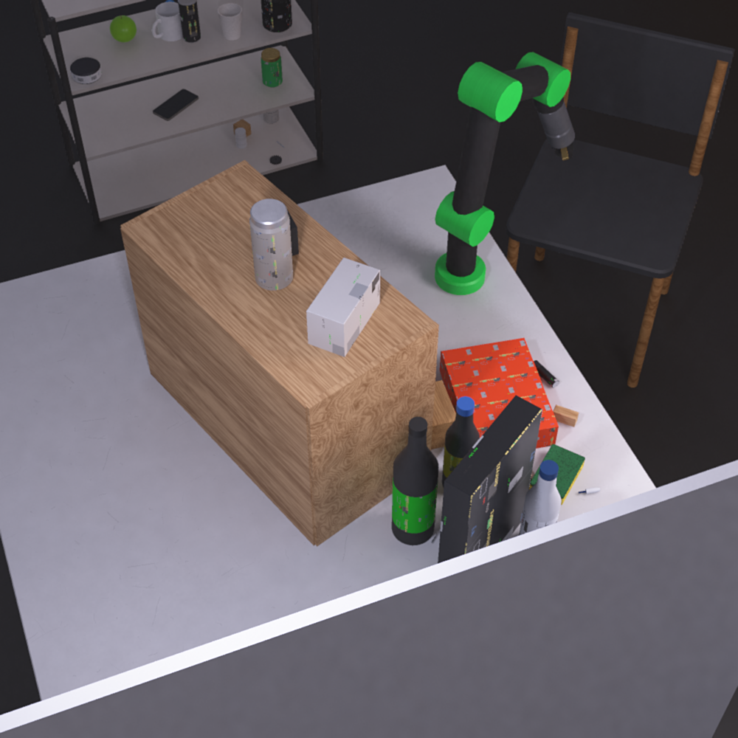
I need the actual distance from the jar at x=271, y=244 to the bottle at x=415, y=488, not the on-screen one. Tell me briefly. It comes to 0.46 m.
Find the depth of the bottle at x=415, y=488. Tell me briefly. Roughly 2.08 m from the viewpoint.
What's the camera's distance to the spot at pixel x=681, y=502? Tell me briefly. Depth: 1.61 m.
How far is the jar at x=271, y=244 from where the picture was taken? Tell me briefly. The depth is 1.99 m.
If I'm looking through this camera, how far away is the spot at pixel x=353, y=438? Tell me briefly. It's roughly 2.06 m from the lens.
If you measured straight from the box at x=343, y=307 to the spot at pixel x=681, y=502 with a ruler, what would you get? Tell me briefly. About 0.61 m, straight-line.
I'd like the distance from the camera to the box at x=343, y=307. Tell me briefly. I'd estimate 1.94 m.
